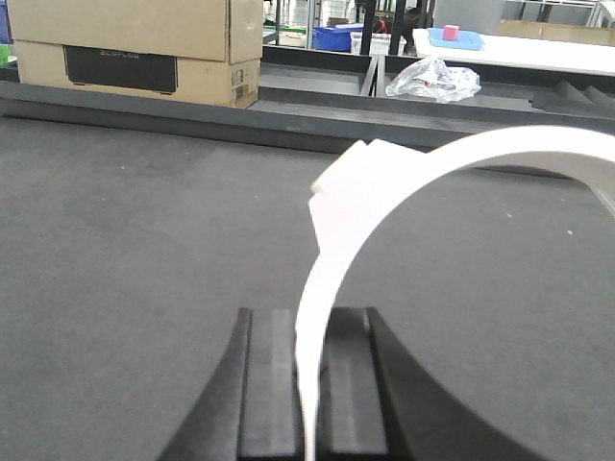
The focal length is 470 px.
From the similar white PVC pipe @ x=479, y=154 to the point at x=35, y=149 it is 103.0 cm.
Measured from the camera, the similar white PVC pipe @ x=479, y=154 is 12.7 cm away.
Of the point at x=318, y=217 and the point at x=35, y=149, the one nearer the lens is the point at x=318, y=217.
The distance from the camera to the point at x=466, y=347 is 54.6 cm.
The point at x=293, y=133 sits 96.9 cm from the camera.
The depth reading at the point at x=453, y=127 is 115.2 cm.
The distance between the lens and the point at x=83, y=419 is 43.3 cm.
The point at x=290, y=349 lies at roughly 9.6 cm from the camera.
